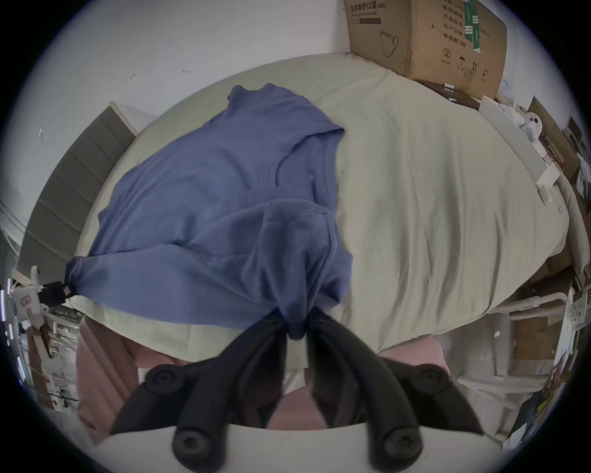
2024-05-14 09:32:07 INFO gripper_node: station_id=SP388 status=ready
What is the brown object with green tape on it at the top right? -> A cardboard box
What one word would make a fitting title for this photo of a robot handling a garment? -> Laundry
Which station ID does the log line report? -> SP388
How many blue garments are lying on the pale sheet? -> One
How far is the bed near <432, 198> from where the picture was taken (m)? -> 0.15
